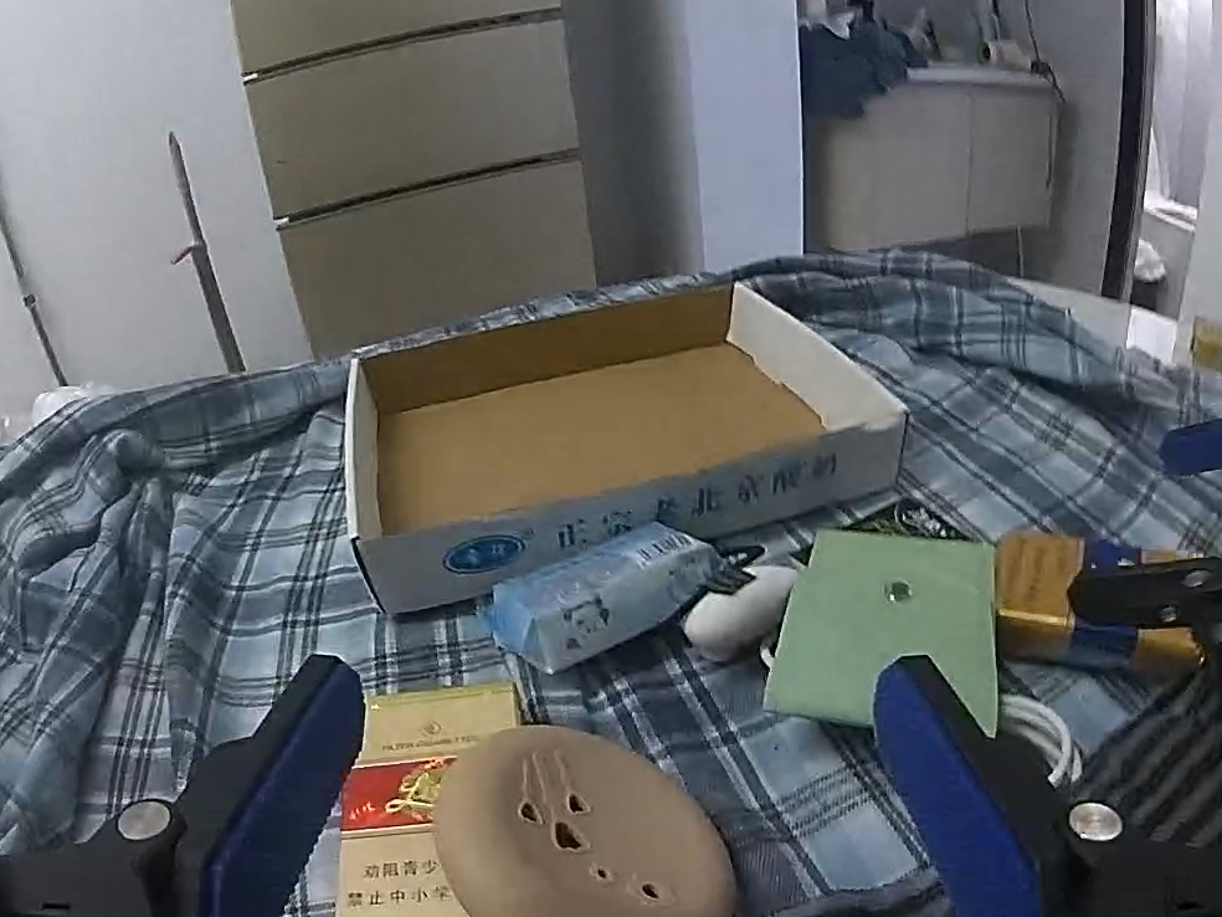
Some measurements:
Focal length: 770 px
To widen the gap between the blue tissue pack and the gold-and-red packet at pixel (x=407, y=798) by moving only the blue tissue pack, should it be shoved left or right in the image?

right

To touch the green pouch and then the blue tissue pack, should the gripper travel to the right or left?

left

To widen the gap between the gold-and-red packet at pixel (x=407, y=798) and the green pouch by moving only the green pouch, should it be shoved right or left in the image?

right

If y coordinates were measured upward from the bottom edge of the photo, which of the blue tissue pack or the gold-and-red packet at pixel (x=407, y=798) would have the larger y?

the blue tissue pack

